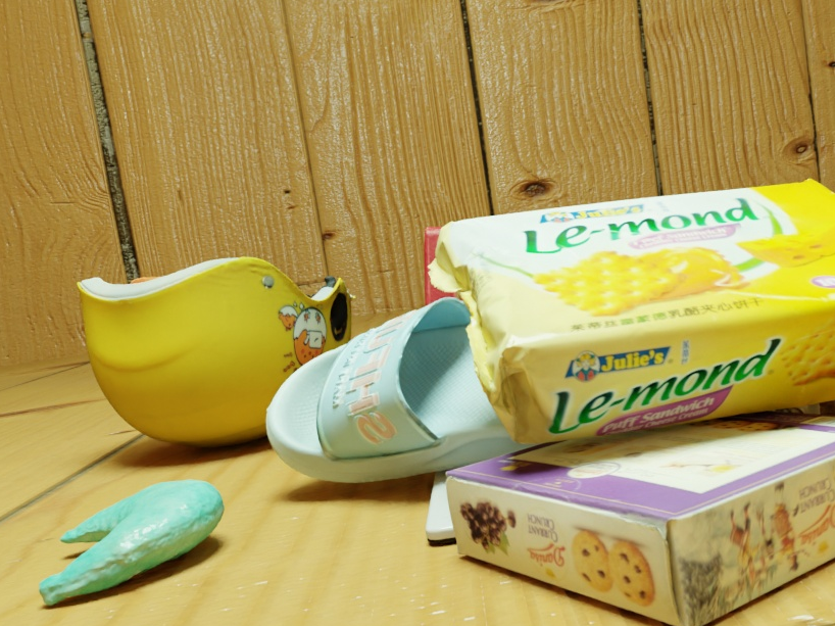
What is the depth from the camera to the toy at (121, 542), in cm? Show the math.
Edge pixels: (39, 586), (220, 495)
Real span parallel to the image plane ~ 10.3 cm
Span in pixels = sqrt((220 - 39)**2 + (586 - 495)**2) = 203 px
Focal length ~ 940 px
Depth = focal length * real span / span in pixels = 940 * 10.3 / 203 = 47.7 cm
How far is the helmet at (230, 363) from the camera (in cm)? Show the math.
Edge pixels: (84, 336), (351, 336)
Real span parallel to the image plane ~ 22.6 cm
Span in pixels = 351 - 84 = 267 px
Depth = focal length * real span / span in pixels = 940 * 22.6 / 267 = 79.6 cm
